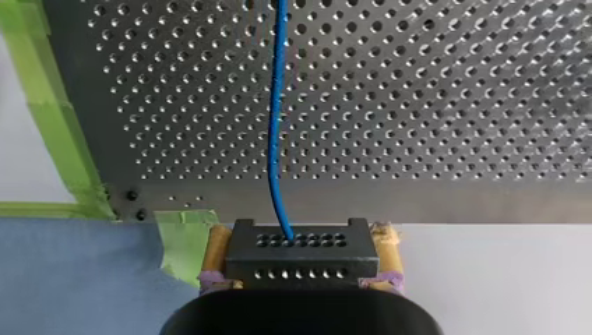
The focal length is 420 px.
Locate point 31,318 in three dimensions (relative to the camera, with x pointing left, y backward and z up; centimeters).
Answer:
(36.8, -58.2, -19.3)

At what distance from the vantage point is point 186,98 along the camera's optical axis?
1.246 ft

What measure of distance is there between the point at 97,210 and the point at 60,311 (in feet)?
0.68

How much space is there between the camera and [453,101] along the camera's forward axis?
14.59 inches

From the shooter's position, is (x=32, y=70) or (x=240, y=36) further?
(x=32, y=70)

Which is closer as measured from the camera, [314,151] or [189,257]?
[314,151]

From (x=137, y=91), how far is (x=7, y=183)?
20.4 centimetres

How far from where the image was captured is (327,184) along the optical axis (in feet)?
1.42

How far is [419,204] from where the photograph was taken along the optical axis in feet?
1.45

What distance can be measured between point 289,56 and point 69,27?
18.1 cm

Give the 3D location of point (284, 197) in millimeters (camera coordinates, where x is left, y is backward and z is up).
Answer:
(15, -447, -19)

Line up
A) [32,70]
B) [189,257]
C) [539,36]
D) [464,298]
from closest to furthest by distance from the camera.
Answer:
[539,36] < [32,70] < [189,257] < [464,298]

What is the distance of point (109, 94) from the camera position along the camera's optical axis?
381 millimetres

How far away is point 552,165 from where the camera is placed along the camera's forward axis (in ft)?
1.31

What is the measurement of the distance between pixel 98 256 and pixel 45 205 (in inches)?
3.67

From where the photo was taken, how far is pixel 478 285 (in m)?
0.53

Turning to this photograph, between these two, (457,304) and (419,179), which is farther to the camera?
(457,304)

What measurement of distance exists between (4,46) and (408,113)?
35.2cm

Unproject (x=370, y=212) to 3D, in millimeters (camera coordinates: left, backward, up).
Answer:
(-79, -452, -36)

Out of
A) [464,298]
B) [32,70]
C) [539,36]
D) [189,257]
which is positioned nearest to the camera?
[539,36]

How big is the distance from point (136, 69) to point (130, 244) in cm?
24.8

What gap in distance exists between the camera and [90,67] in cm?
36.5

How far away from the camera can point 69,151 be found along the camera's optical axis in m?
0.42
